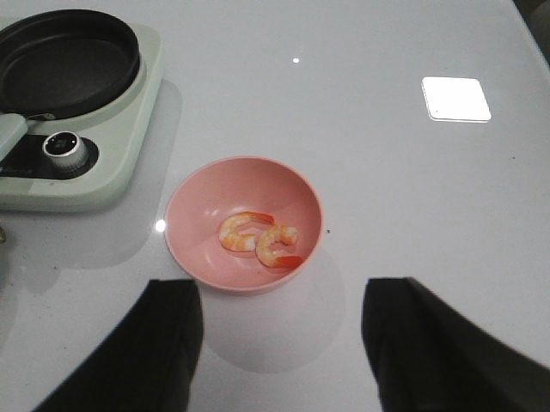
Which side of the image centre has room free of the round black pan seen at (70, 60), right or left? -> right
If someone accidentally deleted half the image and the part of the round black pan seen at (70, 60) vanished, which half went, right or left? -> left
